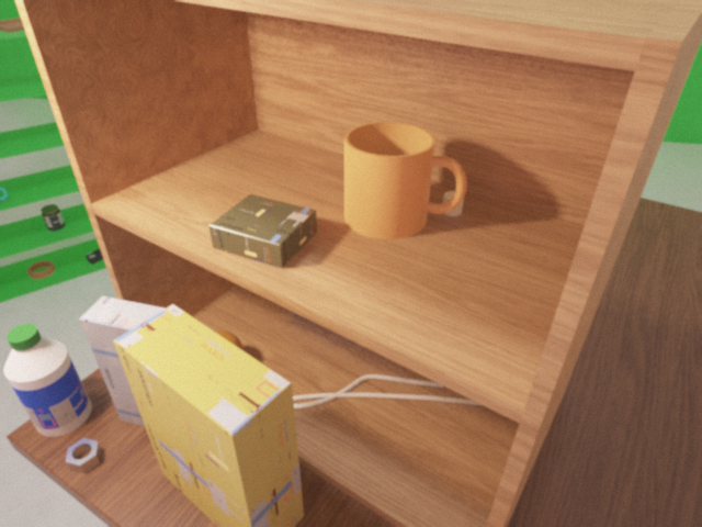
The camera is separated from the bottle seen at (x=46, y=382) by 57.2 centimetres.
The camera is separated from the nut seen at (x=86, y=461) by 57.4 centimetres.
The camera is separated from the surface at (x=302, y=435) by 60.8 centimetres.
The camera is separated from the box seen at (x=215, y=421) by 38.5 centimetres.
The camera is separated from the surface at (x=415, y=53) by 55.9 centimetres.
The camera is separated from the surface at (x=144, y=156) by 61.0 centimetres.
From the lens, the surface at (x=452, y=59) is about 53.9 centimetres away.
